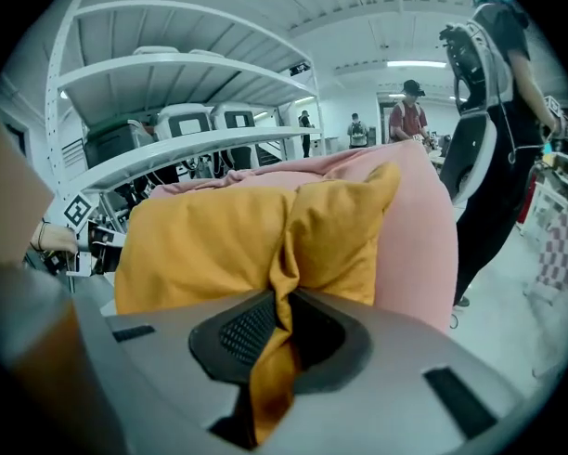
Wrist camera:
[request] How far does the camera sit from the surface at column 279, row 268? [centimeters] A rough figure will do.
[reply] ~10 cm
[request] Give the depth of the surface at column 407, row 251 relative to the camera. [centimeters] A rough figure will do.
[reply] ~10 cm
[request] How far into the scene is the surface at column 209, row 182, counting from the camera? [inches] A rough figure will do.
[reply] ~11 in
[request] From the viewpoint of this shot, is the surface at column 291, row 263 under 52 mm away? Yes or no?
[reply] no
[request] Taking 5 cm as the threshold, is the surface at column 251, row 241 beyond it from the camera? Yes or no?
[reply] yes
